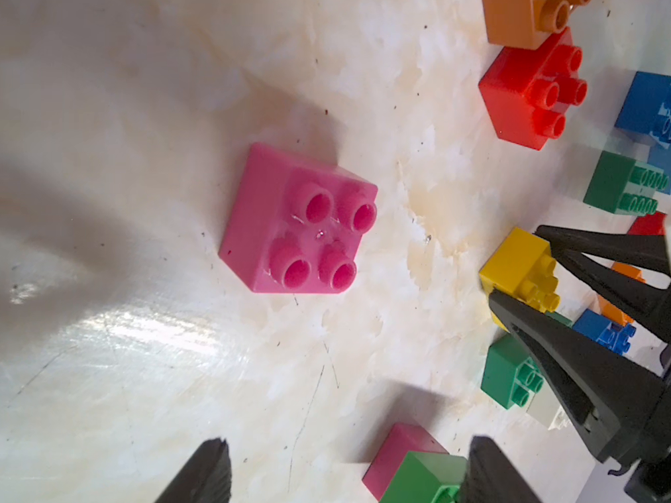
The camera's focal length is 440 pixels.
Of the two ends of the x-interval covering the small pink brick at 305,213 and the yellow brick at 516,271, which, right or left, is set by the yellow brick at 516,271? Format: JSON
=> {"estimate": "right"}
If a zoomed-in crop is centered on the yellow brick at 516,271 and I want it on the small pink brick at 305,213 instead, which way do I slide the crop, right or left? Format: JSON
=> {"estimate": "left"}
